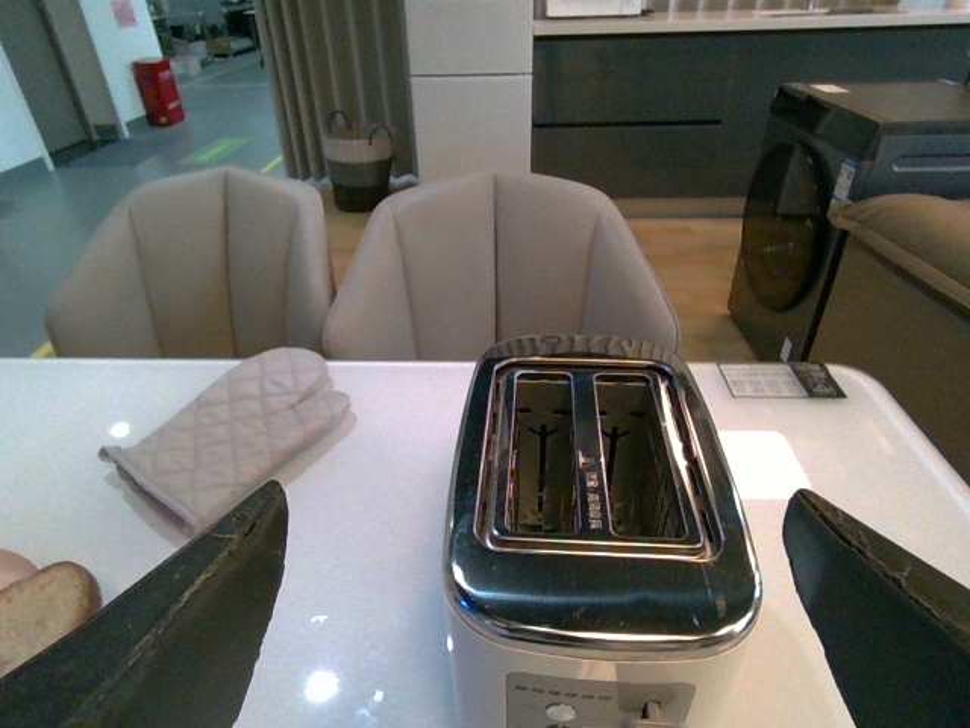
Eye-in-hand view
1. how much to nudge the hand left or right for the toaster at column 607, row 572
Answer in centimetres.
right by 4.7
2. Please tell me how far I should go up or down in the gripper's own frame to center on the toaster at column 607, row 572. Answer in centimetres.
down by 14.5
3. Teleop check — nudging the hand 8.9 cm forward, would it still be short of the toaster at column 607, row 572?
Yes
